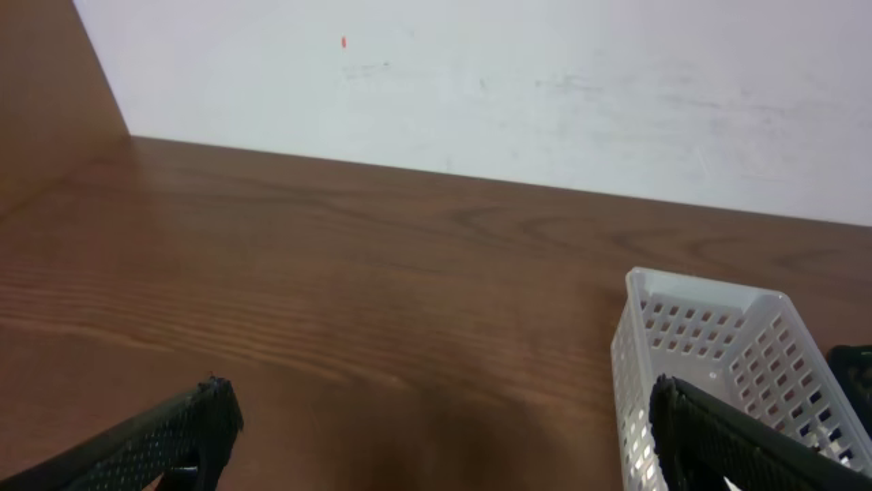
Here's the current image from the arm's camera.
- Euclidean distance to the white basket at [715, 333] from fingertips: 0.38 metres
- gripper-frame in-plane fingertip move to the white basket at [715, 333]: right: 0.24 metres; down: 0.16 metres
